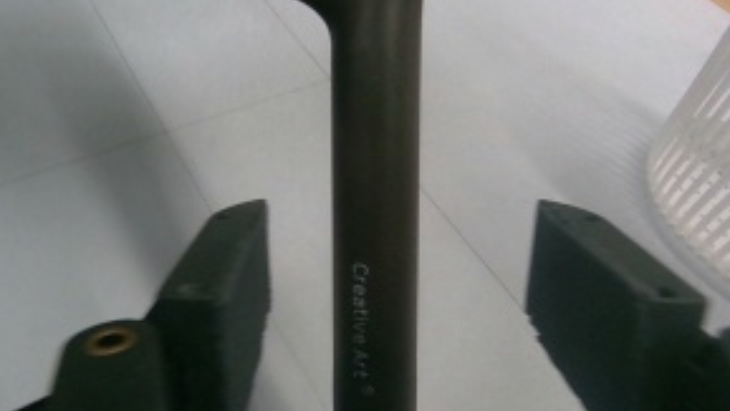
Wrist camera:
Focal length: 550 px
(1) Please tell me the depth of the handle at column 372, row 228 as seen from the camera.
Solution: Roughly 3.3 inches from the viewpoint.
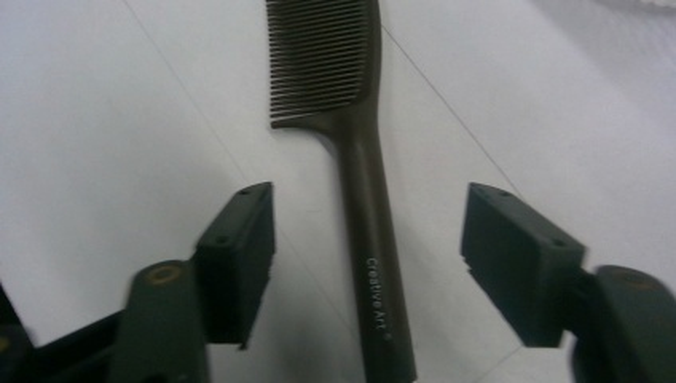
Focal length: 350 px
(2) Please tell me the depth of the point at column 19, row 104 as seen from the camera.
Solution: Roughly 6.2 inches from the viewpoint.
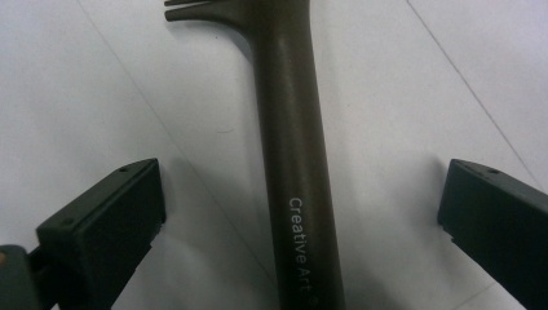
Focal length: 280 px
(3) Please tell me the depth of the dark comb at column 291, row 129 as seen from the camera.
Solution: Roughly 3.1 inches from the viewpoint.
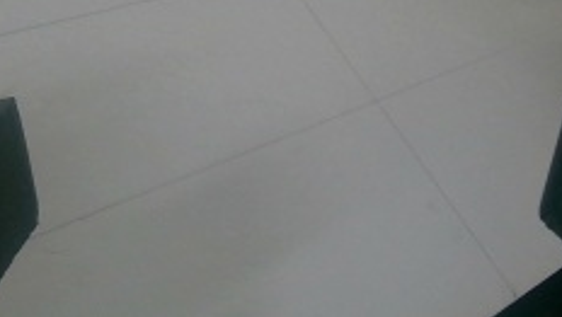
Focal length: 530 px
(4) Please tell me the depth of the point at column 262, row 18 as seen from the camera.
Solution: Roughly 10.5 inches from the viewpoint.
